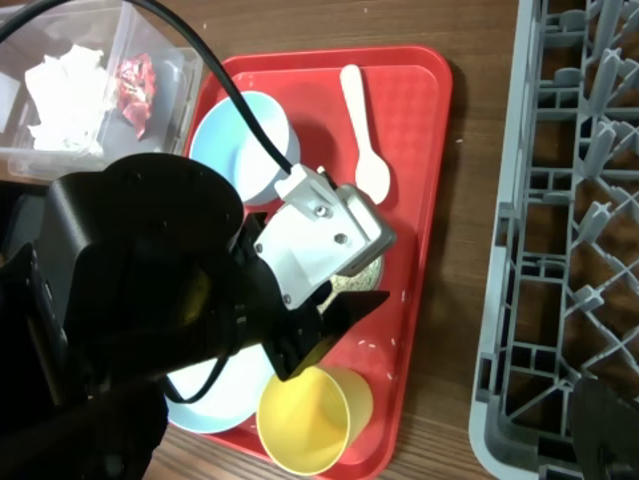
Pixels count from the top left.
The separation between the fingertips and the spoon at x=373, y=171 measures 333 mm.
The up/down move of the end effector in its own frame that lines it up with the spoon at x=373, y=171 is 42 mm down.
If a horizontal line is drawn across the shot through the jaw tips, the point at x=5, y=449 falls below it.
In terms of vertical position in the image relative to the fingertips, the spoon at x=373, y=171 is further up.
